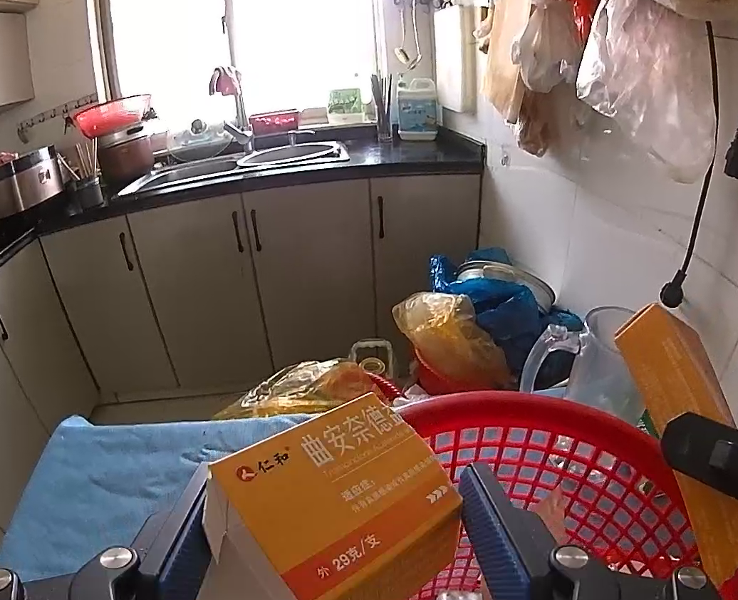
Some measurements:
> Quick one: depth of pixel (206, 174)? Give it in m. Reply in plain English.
The distance from the camera to pixel (206, 174) is 1.300 metres.
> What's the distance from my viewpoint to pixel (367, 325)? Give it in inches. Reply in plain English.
From the viewpoint of this photo, pixel (367, 325) is 57.2 inches away.
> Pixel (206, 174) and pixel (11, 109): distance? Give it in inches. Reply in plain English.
A straight line from pixel (206, 174) to pixel (11, 109) would be 44.9 inches long.
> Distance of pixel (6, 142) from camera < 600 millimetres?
no
